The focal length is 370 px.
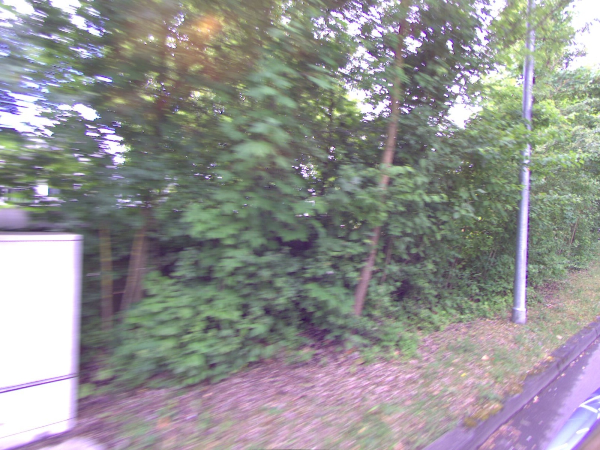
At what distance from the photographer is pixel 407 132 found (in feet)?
11.5

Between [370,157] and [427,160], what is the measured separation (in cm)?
61

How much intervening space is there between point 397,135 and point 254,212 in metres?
1.67

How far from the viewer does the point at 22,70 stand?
6.62 ft

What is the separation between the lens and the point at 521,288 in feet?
22.1

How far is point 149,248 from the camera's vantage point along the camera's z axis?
10.6ft

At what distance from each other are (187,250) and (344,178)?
1472mm

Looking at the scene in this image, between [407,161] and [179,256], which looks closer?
[179,256]

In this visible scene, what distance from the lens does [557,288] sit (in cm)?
791

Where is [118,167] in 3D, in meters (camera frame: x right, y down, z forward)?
(-1.46, -0.44, 2.97)

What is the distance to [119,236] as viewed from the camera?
3140 millimetres

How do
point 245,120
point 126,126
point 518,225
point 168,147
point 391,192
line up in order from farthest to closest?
point 518,225, point 391,192, point 126,126, point 168,147, point 245,120

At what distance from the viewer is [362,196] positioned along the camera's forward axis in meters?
3.30

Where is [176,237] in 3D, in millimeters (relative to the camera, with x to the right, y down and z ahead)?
(-1054, 106, 3156)

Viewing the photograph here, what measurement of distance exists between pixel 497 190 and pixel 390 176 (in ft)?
6.07

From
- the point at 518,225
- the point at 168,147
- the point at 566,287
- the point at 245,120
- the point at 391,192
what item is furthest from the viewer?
the point at 566,287

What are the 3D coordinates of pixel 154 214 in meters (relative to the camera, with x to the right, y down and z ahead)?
(-1.18, -0.08, 3.01)

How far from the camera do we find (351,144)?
391 centimetres

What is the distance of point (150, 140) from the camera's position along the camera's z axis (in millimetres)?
2999

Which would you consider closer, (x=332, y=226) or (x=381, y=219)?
(x=381, y=219)

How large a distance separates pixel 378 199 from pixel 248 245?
1.24 meters

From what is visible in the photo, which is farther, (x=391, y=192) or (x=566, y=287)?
(x=566, y=287)

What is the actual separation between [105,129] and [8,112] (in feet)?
2.59
